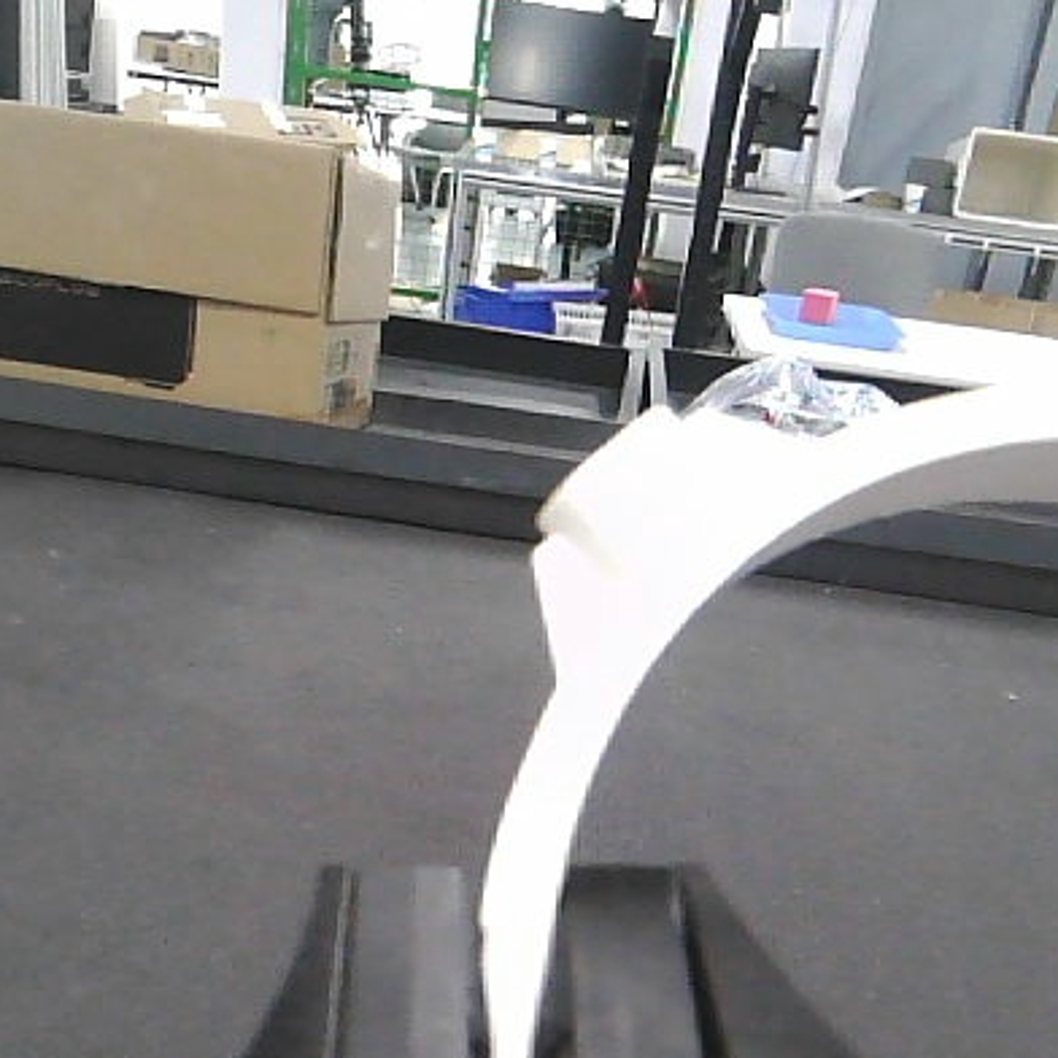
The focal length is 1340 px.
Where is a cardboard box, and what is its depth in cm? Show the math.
Pixel: (203, 265)
Endpoints: (54, 378), (91, 113)
Size in pixels = sqrt((91 - 54)**2 + (378 - 113)**2) = 268 px
Actual size ~ 21.5 cm
Distance from the camera = focal length * actual size / size in pixels = 1340 * 21.5 / 268 = 107.5 cm
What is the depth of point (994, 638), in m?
1.022
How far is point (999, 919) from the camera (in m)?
0.680
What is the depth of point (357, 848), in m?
0.676
